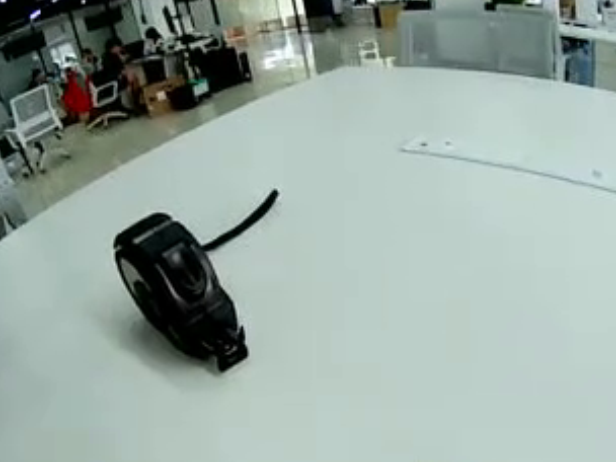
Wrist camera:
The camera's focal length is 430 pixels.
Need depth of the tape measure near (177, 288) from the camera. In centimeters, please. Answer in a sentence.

Relative to the camera, the tape measure near (177, 288) sits at a depth of 25.4 cm.

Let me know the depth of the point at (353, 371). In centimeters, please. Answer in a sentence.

Measured from the camera, the point at (353, 371) is 25.1 cm away.

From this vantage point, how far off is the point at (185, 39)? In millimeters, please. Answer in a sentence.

The point at (185, 39) is at a depth of 4783 mm.

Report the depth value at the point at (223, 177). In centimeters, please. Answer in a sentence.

The camera is separated from the point at (223, 177) by 56.3 cm.

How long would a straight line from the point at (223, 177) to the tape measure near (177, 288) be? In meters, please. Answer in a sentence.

distance from the point at (223, 177) to the tape measure near (177, 288) is roughly 0.328 m

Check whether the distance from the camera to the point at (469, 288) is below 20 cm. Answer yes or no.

no

